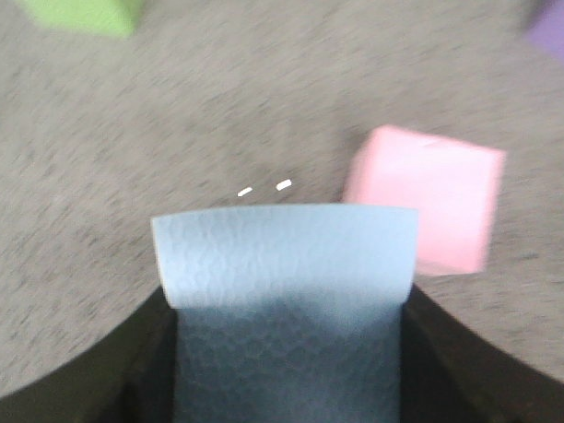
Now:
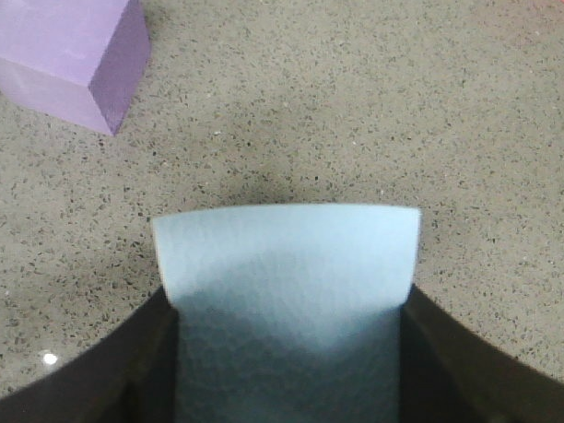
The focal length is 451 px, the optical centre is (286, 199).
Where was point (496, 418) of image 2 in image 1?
on the gripper
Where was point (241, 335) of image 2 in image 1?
moved
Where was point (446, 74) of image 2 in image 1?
out of view
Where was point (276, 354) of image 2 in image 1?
moved
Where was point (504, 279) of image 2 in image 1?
out of view
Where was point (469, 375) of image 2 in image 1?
on the gripper
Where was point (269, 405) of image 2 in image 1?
moved
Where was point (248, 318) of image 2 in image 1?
moved
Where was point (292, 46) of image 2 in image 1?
out of view
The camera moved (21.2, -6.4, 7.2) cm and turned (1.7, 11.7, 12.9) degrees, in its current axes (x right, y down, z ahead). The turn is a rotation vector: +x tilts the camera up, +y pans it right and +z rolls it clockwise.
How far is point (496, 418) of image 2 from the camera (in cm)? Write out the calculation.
Same point in image 1: it moves with the camera, so can't triangulate
Estimated depth ~ 6.2 cm
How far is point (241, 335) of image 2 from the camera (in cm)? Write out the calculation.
Same point in image 1: it moved, so can't triangulate
Estimated depth ~ 9.6 cm
